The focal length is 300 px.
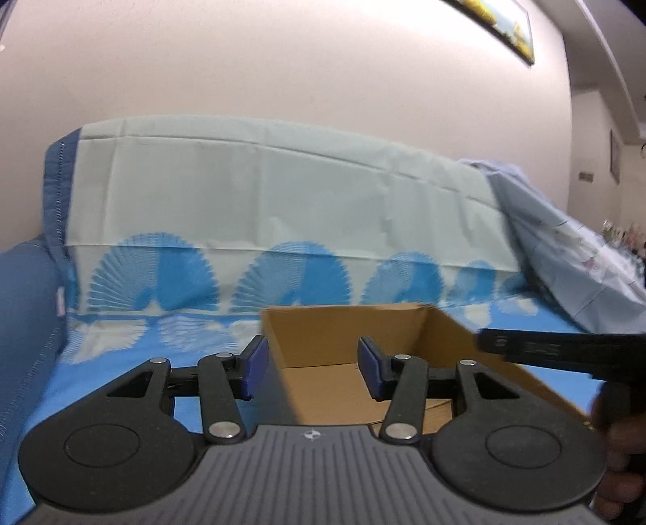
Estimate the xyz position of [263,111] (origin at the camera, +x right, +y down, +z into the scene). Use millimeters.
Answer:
(-134, -414, 697)

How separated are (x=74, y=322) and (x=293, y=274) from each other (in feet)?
1.595

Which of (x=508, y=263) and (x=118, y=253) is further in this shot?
(x=508, y=263)

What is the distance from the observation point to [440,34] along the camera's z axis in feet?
2.728

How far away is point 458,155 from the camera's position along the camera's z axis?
3.184ft

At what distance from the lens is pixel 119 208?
0.480 meters

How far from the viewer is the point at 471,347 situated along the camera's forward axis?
387 millimetres

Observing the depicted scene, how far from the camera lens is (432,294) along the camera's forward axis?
2.632 ft

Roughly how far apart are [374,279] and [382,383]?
0.642 meters

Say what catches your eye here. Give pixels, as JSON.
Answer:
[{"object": "blue cushion", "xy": [24, 323]}]

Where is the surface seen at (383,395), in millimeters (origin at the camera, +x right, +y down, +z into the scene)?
(24, 44, 97)

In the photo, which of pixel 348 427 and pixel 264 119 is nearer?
pixel 348 427

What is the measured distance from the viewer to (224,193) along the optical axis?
567mm

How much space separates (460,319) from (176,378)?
784 mm

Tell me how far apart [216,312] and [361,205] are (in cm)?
40.7

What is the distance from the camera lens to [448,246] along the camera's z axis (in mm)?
810

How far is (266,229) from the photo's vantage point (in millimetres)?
609

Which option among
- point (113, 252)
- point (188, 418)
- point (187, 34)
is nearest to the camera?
point (188, 418)
